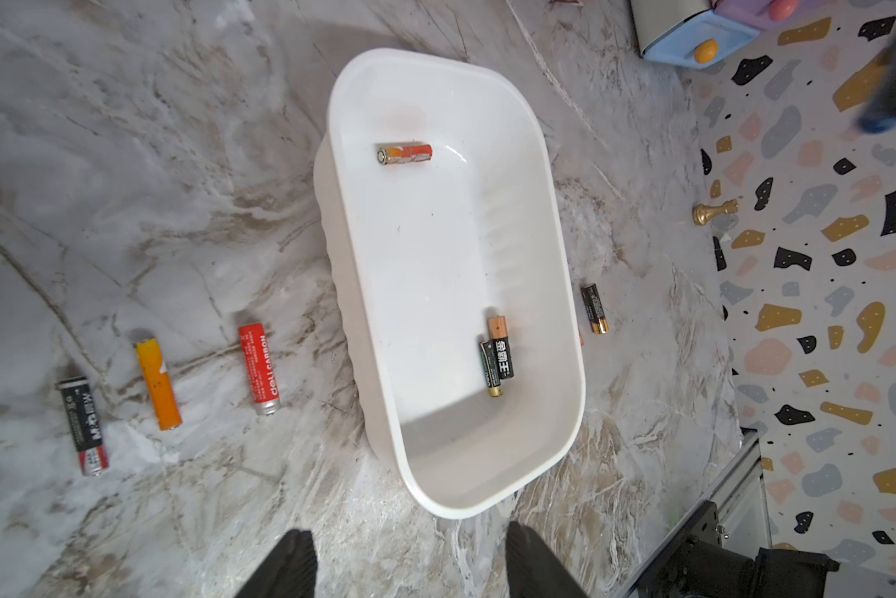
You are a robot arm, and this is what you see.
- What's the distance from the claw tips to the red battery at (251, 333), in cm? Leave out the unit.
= 15.1
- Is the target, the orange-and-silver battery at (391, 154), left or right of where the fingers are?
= left
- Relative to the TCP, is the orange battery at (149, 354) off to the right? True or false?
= False
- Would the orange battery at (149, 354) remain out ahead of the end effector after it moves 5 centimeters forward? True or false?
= True
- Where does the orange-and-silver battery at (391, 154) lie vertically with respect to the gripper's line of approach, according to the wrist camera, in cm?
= 7.7 up
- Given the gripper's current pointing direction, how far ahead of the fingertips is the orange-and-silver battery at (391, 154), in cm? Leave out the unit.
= 22.6
